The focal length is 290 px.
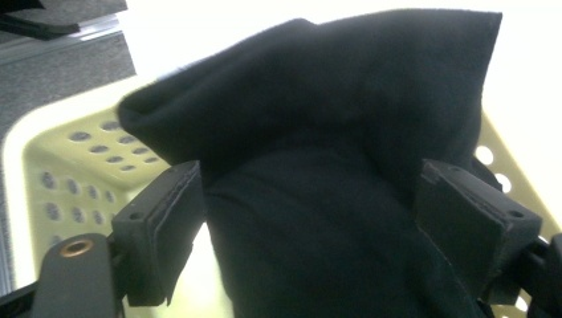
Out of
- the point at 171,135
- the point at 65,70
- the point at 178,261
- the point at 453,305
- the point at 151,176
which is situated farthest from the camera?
the point at 65,70

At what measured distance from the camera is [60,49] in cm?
102.1

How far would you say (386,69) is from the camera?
147 millimetres

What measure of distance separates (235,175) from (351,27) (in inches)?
4.09

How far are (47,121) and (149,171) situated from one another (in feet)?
0.235

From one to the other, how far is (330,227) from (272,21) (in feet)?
0.587

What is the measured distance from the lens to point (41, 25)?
978 millimetres

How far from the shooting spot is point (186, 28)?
0.787 ft

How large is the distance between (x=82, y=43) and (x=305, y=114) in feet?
3.959

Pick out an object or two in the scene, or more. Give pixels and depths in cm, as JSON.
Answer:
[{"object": "cloth", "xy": [318, 100], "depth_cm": 15.4}, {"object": "basket wall", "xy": [72, 164], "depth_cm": 14.8}]

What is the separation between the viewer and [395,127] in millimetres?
153

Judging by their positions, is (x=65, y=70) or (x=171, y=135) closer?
(x=171, y=135)

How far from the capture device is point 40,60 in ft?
3.311

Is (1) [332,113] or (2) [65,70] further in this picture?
(2) [65,70]

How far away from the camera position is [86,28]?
3.423 ft

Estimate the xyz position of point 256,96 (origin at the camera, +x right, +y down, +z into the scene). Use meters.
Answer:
(-0.012, -0.032, 0.145)

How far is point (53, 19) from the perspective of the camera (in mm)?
1050

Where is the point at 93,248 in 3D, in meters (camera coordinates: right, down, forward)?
(-0.040, 0.019, 0.061)
